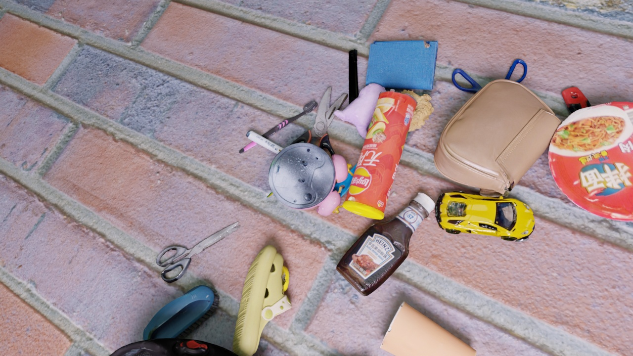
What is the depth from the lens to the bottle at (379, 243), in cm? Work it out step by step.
Opposite edges: (430, 197), (349, 282)
True size parallel to the image plane ~ 19.7 cm
Size in the image = sqrt((430 - 349)**2 + (282 - 197)**2) = 117 px
Focal length ~ 450 px
Distance = focal length * true size / size in the image = 450 * 19.7 / 117 = 75.8 cm
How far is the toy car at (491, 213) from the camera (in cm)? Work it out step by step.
Opposite edges: (435, 209), (535, 222)
True size parallel to the image plane ~ 16.4 cm
Size in the image = sqrt((535 - 435)**2 + (222 - 209)**2) = 101 px
Distance = focal length * true size / size in the image = 450 * 16.4 / 101 = 73.1 cm
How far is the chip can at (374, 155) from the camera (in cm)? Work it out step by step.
Opposite edges: (402, 93), (361, 216)
True size parallel to the image plane ~ 22.1 cm
Size in the image = sqrt((402 - 361)**2 + (216 - 93)**2) = 130 px
Distance = focal length * true size / size in the image = 450 * 22.1 / 130 = 76.5 cm
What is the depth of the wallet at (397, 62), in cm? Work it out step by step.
Opposite edges: (367, 65), (435, 65)
True size parallel to the image plane ~ 13.5 cm
Size in the image = 435 - 367 = 68 px
Distance = focal length * true size / size in the image = 450 * 13.5 / 68 = 89.3 cm
